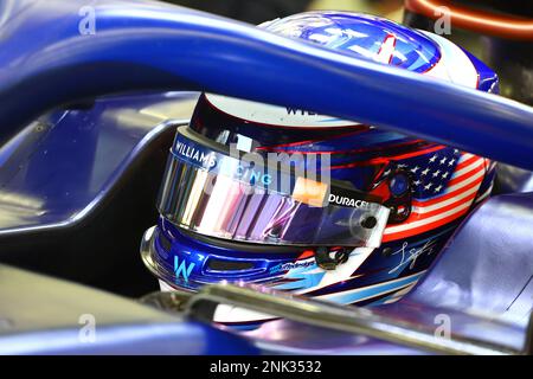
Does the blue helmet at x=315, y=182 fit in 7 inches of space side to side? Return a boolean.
False
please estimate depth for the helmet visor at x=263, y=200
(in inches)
44.6 inches
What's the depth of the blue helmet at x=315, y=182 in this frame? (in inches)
44.4 inches
